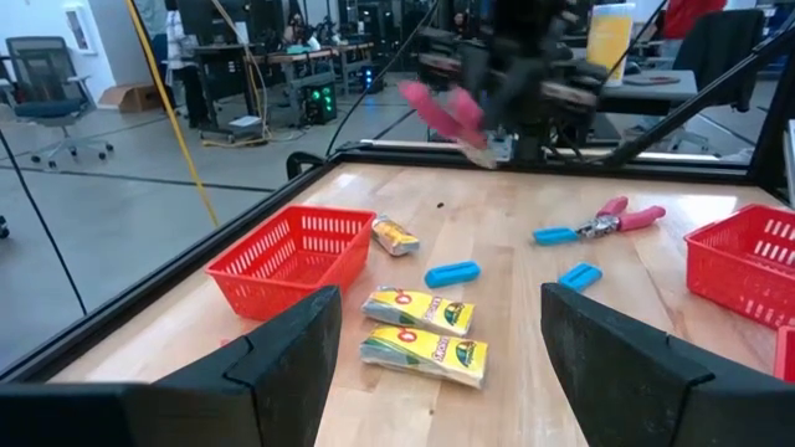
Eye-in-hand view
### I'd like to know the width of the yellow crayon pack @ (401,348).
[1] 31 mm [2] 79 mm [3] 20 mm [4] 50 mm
1

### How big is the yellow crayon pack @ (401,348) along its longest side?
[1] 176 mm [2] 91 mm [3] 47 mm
2

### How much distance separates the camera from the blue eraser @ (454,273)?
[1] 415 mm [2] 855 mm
1

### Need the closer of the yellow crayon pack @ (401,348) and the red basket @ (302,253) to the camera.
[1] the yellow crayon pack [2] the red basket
1

